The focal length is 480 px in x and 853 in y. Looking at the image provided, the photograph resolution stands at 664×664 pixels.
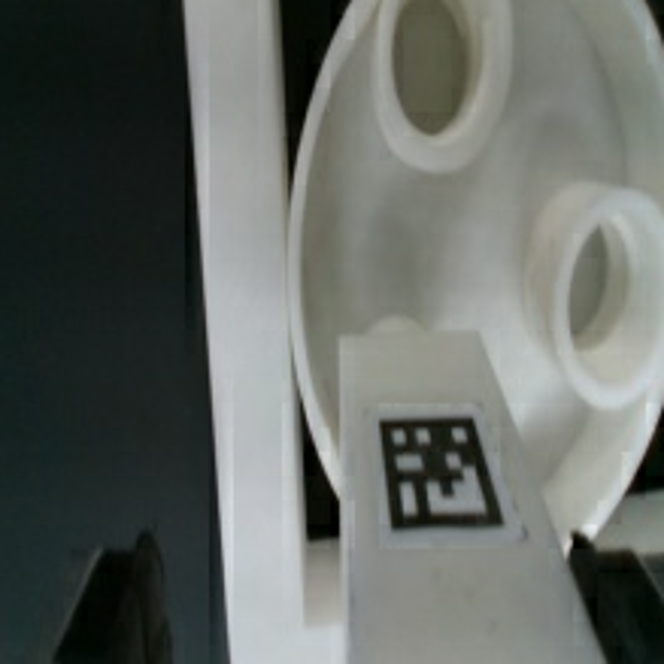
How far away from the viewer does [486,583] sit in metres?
0.077

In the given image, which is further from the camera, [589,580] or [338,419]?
[338,419]

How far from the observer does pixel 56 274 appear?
14.7 centimetres

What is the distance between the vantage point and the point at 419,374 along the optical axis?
112mm

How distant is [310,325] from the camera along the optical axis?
137 mm

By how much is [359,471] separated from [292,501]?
0.120ft

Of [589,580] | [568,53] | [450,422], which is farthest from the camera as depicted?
[568,53]

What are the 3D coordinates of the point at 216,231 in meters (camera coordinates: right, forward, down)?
(-0.028, 0.117, -0.014)

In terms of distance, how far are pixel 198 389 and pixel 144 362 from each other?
0.017 meters

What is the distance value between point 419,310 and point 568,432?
0.049 metres

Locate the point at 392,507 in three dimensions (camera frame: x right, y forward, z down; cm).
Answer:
(1.1, 8.8, 1.8)

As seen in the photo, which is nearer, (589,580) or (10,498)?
(589,580)

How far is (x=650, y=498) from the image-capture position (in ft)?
0.506

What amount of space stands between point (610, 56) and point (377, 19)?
64 millimetres

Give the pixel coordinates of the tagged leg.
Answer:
[441,477]

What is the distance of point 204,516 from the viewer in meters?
0.156

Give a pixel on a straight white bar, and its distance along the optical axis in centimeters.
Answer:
(234, 265), 11.8 centimeters

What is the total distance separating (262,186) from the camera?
117 mm

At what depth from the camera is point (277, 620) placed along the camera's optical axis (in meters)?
0.129
